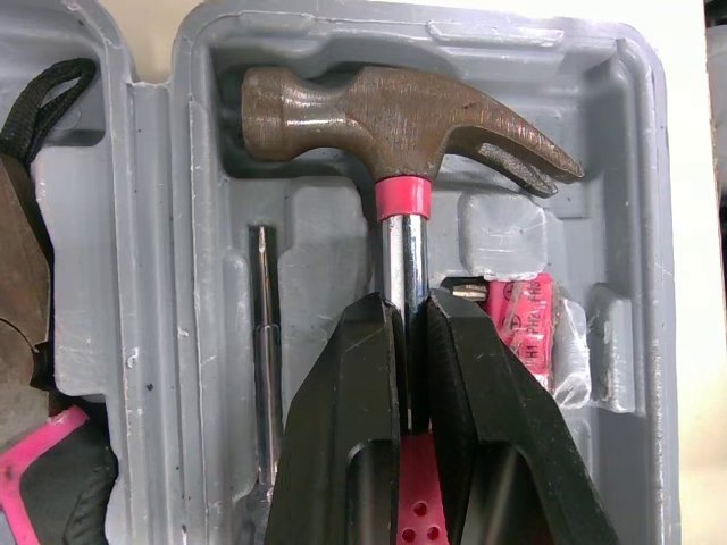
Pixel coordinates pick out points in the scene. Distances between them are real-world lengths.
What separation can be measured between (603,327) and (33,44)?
5.59 inches

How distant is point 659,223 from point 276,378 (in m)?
0.098

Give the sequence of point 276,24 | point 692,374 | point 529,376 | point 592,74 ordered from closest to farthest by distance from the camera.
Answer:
1. point 529,376
2. point 276,24
3. point 592,74
4. point 692,374

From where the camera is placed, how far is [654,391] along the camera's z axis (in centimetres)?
10.8

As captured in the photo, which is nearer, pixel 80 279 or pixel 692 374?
pixel 80 279

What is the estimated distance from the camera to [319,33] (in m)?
0.096

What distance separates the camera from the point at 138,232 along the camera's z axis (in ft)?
0.292

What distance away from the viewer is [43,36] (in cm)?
8.8

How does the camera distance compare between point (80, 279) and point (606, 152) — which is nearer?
point (80, 279)

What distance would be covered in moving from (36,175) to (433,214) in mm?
83

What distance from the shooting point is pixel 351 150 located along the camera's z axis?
0.096 meters

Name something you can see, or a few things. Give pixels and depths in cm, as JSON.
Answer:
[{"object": "hammer", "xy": [398, 119], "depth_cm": 9.4}]

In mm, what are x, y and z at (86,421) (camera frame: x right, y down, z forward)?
(-58, 31, 92)

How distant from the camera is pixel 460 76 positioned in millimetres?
110

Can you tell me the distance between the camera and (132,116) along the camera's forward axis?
8.9 cm

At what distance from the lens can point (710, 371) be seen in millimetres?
140

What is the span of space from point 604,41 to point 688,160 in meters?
0.056

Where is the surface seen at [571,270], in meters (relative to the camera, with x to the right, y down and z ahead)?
(0.053, 0.000, 0.116)
